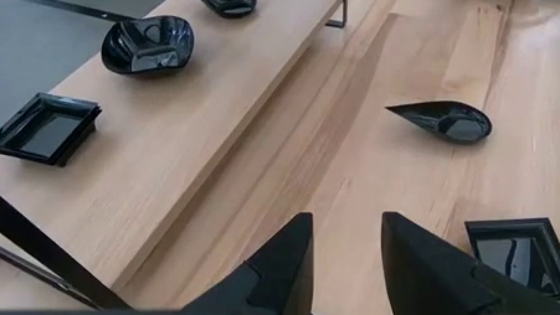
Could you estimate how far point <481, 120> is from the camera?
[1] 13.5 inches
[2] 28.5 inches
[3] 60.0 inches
1
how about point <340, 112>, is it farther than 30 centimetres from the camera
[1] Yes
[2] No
1
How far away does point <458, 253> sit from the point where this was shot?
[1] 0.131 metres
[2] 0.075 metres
2
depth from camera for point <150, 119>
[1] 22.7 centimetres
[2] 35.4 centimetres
2
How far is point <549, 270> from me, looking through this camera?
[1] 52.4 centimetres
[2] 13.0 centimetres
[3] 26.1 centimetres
3
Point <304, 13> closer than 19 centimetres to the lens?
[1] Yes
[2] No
2
